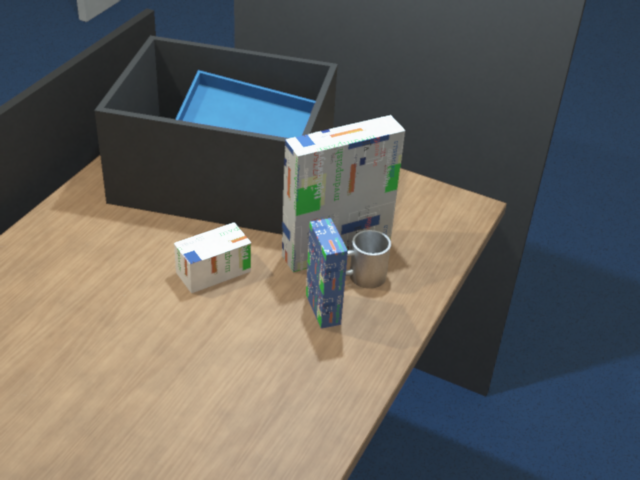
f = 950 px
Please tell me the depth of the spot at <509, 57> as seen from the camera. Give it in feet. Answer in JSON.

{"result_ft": 6.8}

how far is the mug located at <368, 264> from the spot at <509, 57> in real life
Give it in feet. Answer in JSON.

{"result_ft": 2.2}

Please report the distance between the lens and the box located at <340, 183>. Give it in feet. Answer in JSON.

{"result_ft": 5.5}

